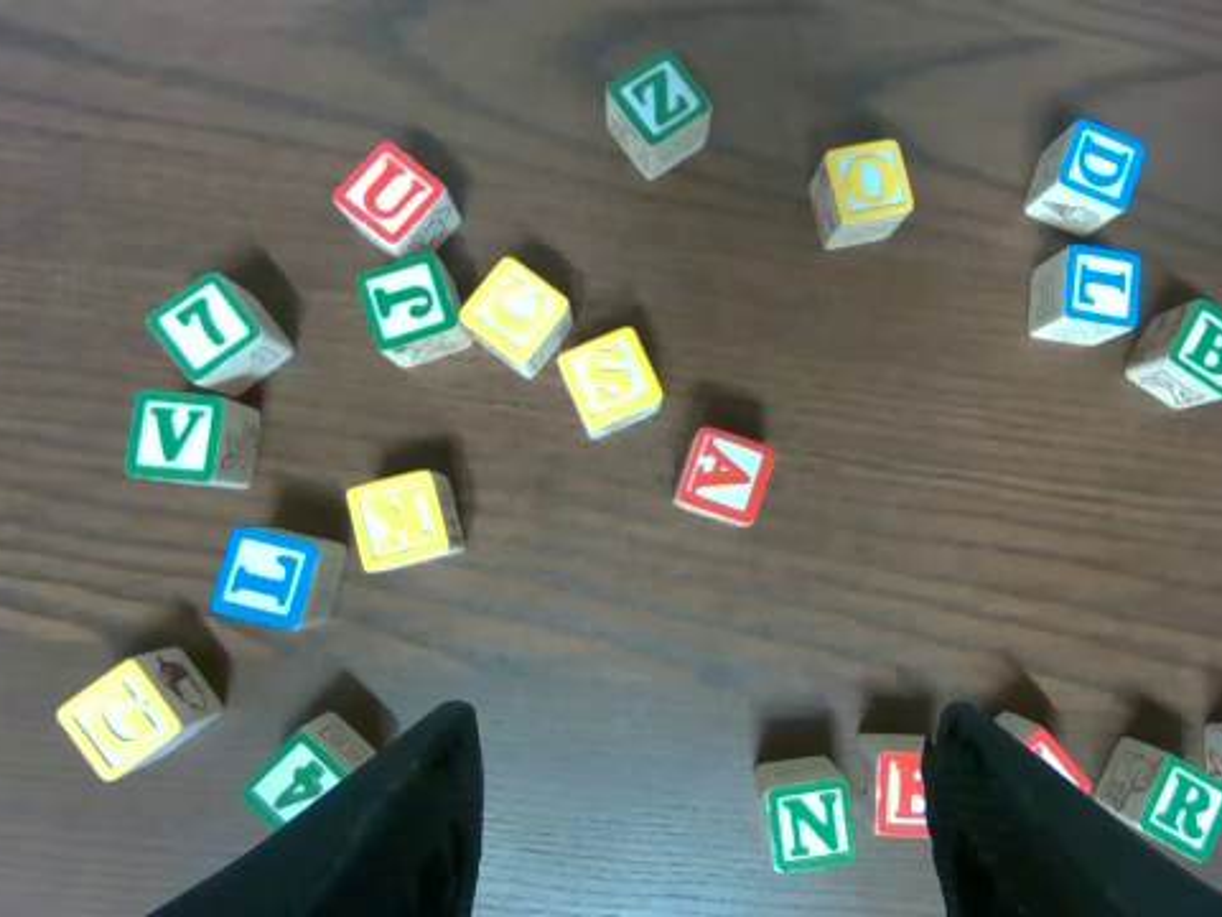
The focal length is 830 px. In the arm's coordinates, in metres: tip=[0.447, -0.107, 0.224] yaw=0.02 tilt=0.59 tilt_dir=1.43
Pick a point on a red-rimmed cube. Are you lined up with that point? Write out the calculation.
Red-rimmed cube: at (395, 205)
Where the gripper would land: (630, 621)
Offset right in the image ≈ -0.089 m
Offset up in the image ≈ 0.149 m
Image right, in the arm's axes = (cos(yaw), sin(yaw)) = (cos(0.02), sin(0.02)) = (1.000, 0.020)
Image up, in the arm's axes = (-sin(yaw), cos(yaw)) = (-0.020, 1.000)
Move = offset right * image right + offset up * image up = -0.089 * (1.000, 0.020) + 0.149 * (-0.020, 1.000) = (-0.092, 0.147) m
Goal = tip + move = (0.447, -0.107) + (-0.092, 0.147) = (0.355, 0.040) m
Distance to move = sqrt((-0.092)^2 + 0.147^2) = 0.173 m
Lined up (within 0.02 m)? 0.173 >= 0.02, so no
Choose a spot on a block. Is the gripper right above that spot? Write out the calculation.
Block: at (141, 711)
Where the gripper would land: (630, 621)
Offset right in the image ≈ -0.164 m
Offset up in the image ≈ -0.030 m
Image right, in the arm's axes = (cos(yaw), sin(yaw)) = (cos(0.02), sin(0.02)) = (1.000, 0.020)
Image up, in the arm's axes = (-sin(yaw), cos(yaw)) = (-0.020, 1.000)
Move = offset right * image right + offset up * image up = -0.164 * (1.000, 0.020) + (-0.030) * (-0.020, 1.000) = (-0.163, -0.033) m
Goal = tip + move = (0.447, -0.107) + (-0.163, -0.033) = (0.284, -0.140) m
Distance to move = sqrt((-0.163)^2 + (-0.033)^2) = 0.166 m
Lined up (within 0.02 m)? 0.166 >= 0.02, so no
